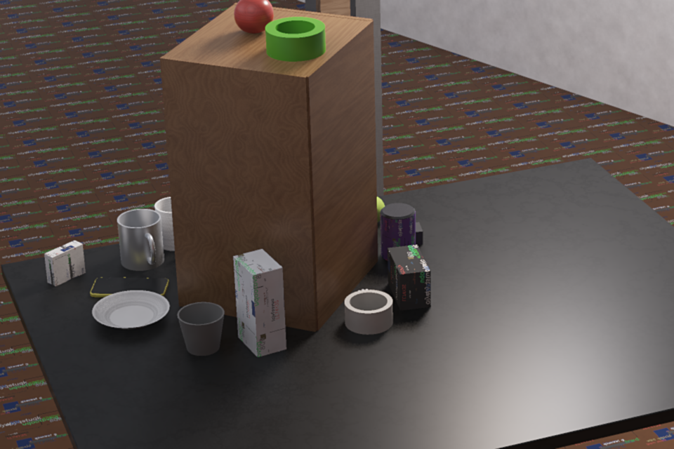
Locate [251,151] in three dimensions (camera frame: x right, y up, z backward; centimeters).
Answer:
(-16.3, 14.0, -344.1)

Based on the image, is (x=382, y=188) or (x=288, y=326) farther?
(x=382, y=188)

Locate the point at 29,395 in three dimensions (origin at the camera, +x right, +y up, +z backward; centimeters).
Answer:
(-80.0, -44.5, -470.2)

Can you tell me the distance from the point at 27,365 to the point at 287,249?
5.116ft

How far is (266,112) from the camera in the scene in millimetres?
3390

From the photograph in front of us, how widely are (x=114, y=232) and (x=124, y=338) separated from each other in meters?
2.005

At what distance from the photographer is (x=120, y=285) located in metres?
3.742

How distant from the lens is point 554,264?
12.431ft

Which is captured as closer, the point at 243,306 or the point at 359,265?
the point at 243,306

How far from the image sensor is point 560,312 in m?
3.606

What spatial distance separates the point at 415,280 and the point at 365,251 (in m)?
0.181

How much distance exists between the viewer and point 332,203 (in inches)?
139.13

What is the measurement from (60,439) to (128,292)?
37.36 inches

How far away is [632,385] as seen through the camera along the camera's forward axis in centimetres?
335.2

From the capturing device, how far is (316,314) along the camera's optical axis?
3552 mm

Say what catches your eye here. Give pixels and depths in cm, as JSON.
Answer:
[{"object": "mug", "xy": [140, 239], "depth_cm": 378.5}]

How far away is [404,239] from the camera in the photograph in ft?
12.424
